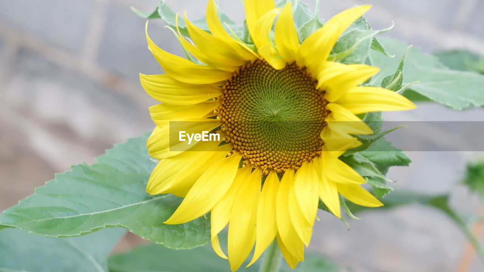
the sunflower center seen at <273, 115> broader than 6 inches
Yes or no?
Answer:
no
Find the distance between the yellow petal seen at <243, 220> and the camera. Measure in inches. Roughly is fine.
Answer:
15
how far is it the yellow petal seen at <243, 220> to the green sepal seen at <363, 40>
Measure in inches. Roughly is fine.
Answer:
5
